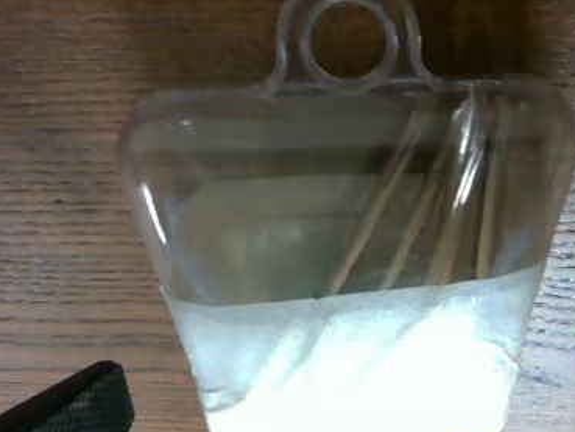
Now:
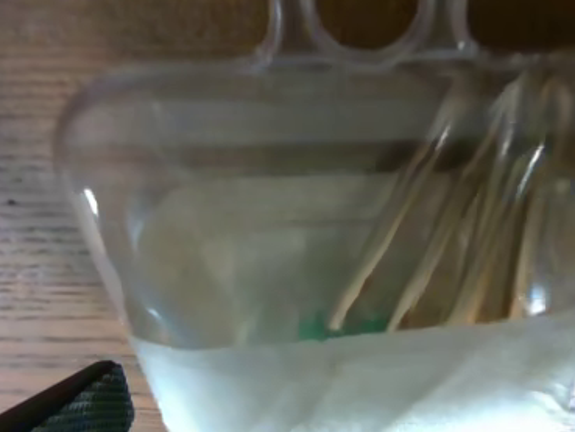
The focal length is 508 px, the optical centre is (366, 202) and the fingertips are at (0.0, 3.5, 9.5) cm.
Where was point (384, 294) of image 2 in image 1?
[369, 271]
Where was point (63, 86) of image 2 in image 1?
[107, 105]
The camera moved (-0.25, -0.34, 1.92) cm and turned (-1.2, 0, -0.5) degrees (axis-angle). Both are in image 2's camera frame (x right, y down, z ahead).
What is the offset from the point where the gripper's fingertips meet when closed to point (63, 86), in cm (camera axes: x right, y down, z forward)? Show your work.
Match in image 1: (107, 105)
Lens distortion: small
Without the rotation = (107, 105) rotated by (1.2, 0, 0.5) degrees = (107, 92)
Disparity in x = 107 - 63 = 44 px
Pixels from centre = 107 - 366 = -259 px
Depth = (focal length * move right - pixels from centre * move ahead) / disparity = (508 * (-0.25) - (-259) * 1.92) / 44 = (-127 - (-497.28)) / 44 = 370.28 / 44 = 8.4 cm
Right of the camera = (x - centre x) * depth / focal length = (63 - 366) * 8.4 / 508 = -5.0 cm
Down from the camera = (y - centre y) * depth / focal length = (86 - 202) * 8.4 / 508 = -1.9 cm
From the fingertips = (right, down, depth) - fingertips = (-5.0, -1.9, 8.4) - (0.0, 3.5, 9.5) = (-5.0, -5.4, -1.1) cm
Would the fingertips close on that exact spot? no
